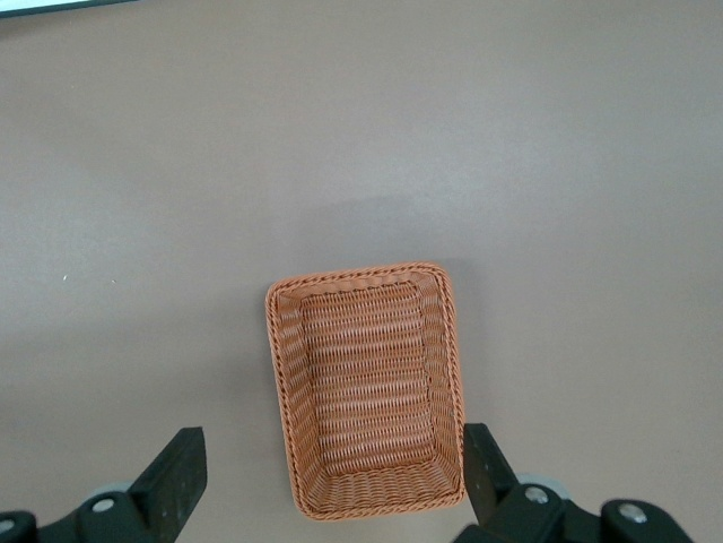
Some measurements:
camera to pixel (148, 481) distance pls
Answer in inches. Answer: roughly 4.5 inches
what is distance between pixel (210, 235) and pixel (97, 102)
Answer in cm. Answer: roughly 24.3 centimetres
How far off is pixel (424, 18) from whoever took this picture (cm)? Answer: roughly 58.9 centimetres
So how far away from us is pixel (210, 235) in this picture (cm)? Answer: roughly 62.5 centimetres
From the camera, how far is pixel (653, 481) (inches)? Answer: roughly 25.6 inches
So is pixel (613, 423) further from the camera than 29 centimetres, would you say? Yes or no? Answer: yes
